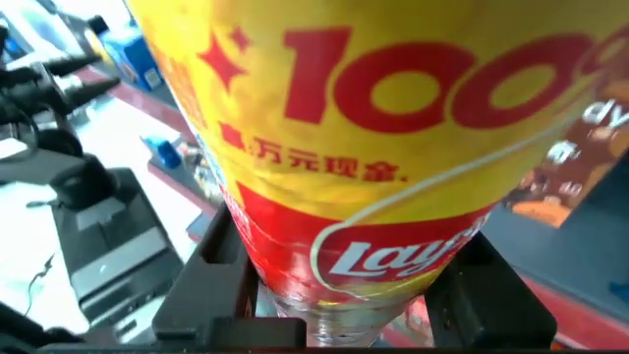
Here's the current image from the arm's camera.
- depth separation the point at x=570, y=314 to the point at x=148, y=312: 18 cm.
- the point at x=105, y=255 distance to camera: 48 cm.
- estimated depth of the point at x=131, y=92: 65 cm.
- camera proximity the point at x=237, y=284 vs the point at x=466, y=87: The point at x=466, y=87.
- distance camera to the point at x=483, y=271: 8 cm.
